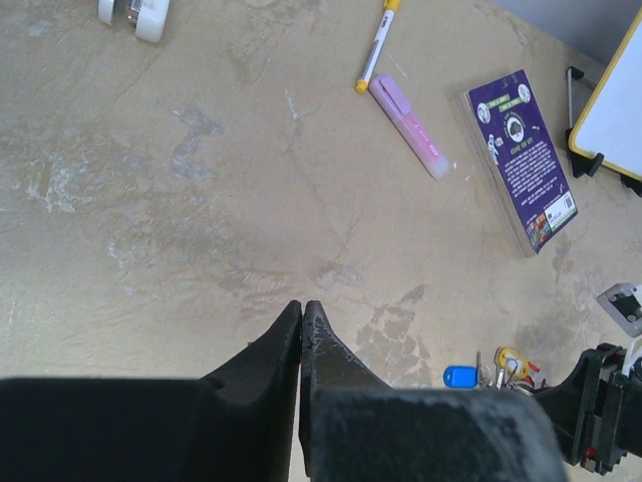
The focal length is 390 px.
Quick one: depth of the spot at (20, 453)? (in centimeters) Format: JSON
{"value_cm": 2.9}
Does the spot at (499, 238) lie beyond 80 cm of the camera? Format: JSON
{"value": false}
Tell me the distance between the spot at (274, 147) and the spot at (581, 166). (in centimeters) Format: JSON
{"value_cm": 43.4}
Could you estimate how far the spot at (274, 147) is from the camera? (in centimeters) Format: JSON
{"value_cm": 32.3}
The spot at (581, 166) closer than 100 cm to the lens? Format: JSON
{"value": true}
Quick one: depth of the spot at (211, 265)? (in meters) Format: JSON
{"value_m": 0.289}
